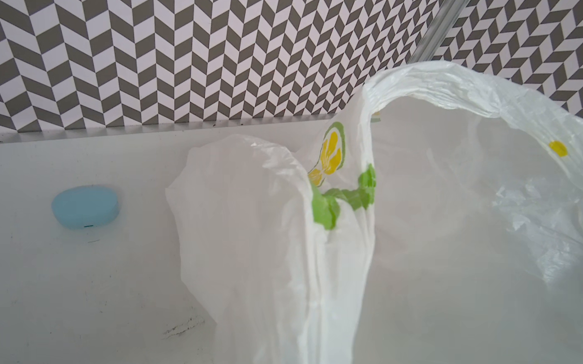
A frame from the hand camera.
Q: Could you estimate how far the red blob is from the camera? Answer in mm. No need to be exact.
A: Not in the image.
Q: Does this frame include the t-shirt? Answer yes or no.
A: No.
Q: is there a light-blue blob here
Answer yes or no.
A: Yes.
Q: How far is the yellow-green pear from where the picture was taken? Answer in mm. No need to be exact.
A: Yellow-green pear not visible.
